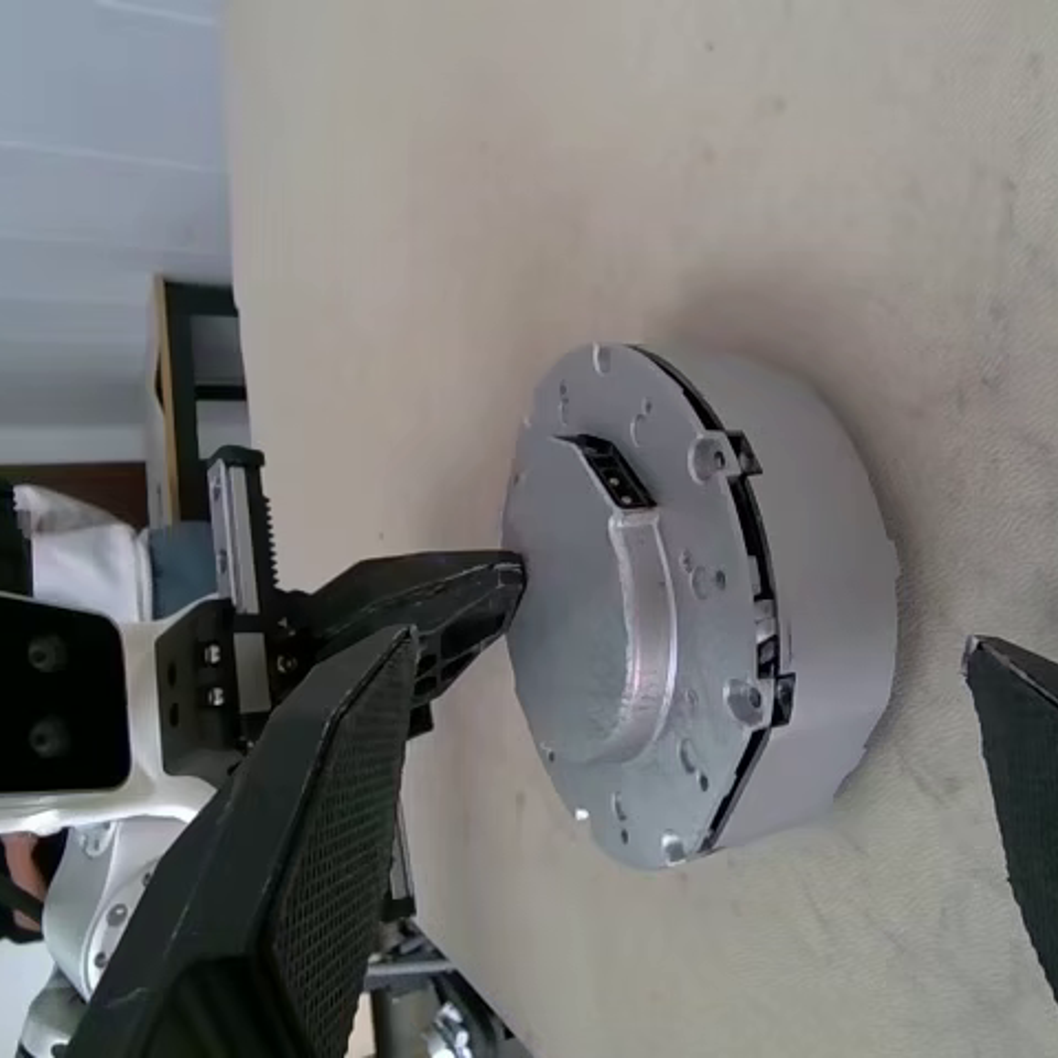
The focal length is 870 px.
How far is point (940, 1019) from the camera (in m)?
0.13
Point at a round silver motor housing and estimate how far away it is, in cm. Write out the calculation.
Position in the image: (702, 638)
Edges: (699, 355), (699, 854)
Size in pixels = 854 - 355 = 499 px
Actual size ≈ 7.8 cm
Depth = focal length * actual size / size in pixels = 870 * 7.8 / 499 = 13.6 cm
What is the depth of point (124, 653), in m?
0.20
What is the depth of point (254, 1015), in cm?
5.9
